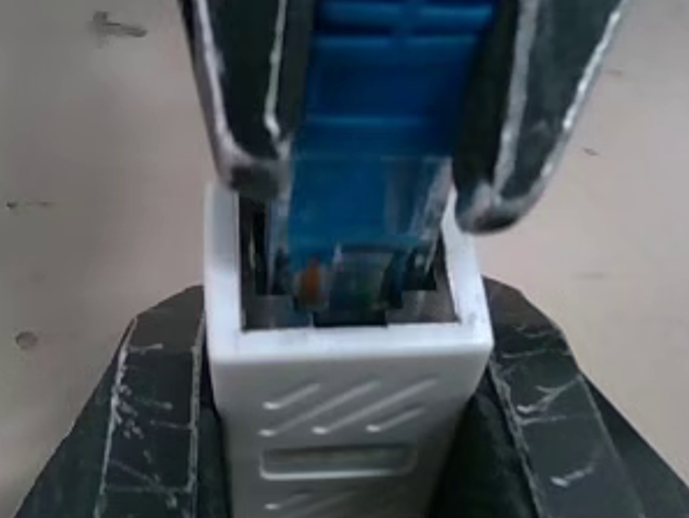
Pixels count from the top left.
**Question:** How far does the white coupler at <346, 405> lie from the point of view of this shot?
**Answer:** Roughly 73 millimeters.

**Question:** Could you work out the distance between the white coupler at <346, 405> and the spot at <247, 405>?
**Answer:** It comes to 8 millimeters.

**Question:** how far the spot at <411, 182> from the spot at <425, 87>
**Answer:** That's roughly 8 millimeters.

